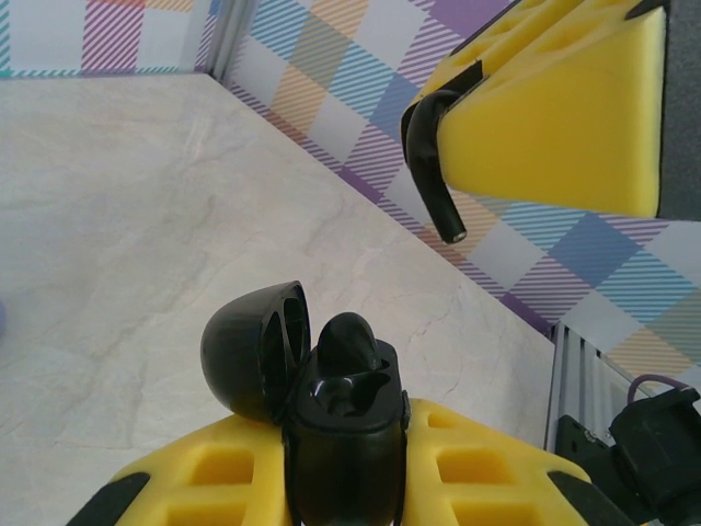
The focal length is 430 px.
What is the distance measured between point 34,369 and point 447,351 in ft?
1.283

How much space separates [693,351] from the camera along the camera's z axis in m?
0.619

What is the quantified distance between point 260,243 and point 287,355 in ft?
1.327

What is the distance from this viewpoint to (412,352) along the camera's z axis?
0.467 metres

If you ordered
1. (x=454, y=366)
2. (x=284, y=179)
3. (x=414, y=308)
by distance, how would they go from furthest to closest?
1. (x=284, y=179)
2. (x=414, y=308)
3. (x=454, y=366)

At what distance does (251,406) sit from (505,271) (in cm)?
68.8

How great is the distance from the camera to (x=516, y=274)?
691 millimetres

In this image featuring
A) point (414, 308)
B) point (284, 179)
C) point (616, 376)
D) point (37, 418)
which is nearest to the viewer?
point (37, 418)

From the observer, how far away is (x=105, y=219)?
1.307ft

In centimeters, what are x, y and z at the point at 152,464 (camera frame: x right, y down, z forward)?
(-2.8, 2.9, 6.2)

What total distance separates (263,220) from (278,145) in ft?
0.671

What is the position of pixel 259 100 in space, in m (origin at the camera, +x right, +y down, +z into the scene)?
(-0.157, -0.302, 0.788)

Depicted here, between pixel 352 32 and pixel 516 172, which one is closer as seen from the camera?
pixel 516 172

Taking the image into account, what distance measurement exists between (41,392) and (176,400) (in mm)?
83

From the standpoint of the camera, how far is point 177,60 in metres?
0.709

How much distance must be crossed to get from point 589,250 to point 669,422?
336 millimetres

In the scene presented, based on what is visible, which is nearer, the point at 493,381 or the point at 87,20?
the point at 493,381

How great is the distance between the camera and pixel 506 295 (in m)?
0.712

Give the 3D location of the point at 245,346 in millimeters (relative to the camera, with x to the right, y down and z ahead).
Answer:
(-16, 13, 68)

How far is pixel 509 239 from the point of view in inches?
26.63

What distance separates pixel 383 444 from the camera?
6.6 cm

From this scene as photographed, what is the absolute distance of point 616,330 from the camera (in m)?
0.655

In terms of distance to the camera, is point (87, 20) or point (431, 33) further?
point (431, 33)
